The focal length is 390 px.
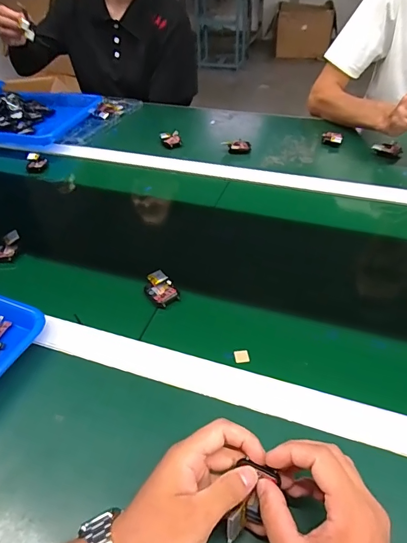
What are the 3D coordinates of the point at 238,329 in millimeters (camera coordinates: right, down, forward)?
(45, 74, 497)

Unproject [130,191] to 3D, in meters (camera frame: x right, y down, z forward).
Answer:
(-0.239, -0.264, 1.280)

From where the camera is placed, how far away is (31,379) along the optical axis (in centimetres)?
43.1

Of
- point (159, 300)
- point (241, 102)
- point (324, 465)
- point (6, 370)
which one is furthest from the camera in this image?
point (241, 102)

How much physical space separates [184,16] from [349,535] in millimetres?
1103

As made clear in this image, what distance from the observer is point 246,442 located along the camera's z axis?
0.305m

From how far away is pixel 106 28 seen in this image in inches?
40.11

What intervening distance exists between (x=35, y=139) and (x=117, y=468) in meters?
0.716

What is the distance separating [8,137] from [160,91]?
43.5 centimetres

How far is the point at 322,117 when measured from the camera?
35.59 inches

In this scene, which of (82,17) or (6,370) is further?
(82,17)

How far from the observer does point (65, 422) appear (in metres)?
0.392

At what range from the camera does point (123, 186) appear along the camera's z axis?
4.178ft

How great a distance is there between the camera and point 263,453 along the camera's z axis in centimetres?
29.9

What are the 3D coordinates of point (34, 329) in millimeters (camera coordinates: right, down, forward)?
(-194, 67, 446)

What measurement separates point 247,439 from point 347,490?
0.264 feet

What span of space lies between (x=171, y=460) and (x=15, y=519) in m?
0.157

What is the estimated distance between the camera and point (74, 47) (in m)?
1.040

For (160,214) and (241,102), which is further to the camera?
(241,102)

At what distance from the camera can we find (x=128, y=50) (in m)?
1.032

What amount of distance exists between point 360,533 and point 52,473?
0.266 metres

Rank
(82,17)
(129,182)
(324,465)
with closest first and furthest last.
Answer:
1. (324,465)
2. (82,17)
3. (129,182)

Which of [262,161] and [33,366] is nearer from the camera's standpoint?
[33,366]
